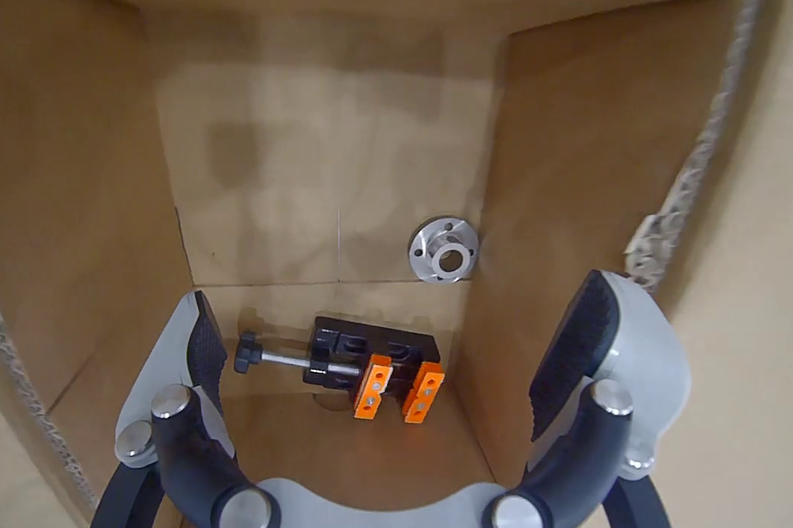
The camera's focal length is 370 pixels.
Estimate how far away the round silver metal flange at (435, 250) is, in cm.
26.4
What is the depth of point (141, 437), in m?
0.074
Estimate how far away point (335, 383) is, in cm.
27.7
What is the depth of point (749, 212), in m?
0.112
